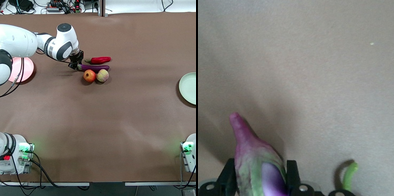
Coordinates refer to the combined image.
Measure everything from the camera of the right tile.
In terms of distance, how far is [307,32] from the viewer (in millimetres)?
150

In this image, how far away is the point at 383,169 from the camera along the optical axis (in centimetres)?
17.8

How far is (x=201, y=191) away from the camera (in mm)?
108

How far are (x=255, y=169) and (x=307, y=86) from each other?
6.9 cm

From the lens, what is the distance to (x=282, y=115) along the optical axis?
15.9cm

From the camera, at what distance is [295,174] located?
13.6 centimetres

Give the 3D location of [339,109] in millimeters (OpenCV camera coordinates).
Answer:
(33, 9, 164)

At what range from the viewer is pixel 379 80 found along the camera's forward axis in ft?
0.54

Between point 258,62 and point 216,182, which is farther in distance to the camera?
point 258,62

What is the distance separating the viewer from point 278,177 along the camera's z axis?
13.1cm

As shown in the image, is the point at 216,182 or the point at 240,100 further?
the point at 240,100

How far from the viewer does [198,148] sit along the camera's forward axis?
0.511ft

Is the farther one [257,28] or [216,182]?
[257,28]

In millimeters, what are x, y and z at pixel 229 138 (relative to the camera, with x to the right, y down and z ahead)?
(-52, 32, 157)

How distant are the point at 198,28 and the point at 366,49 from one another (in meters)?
0.12

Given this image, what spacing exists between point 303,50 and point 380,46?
5.6 centimetres
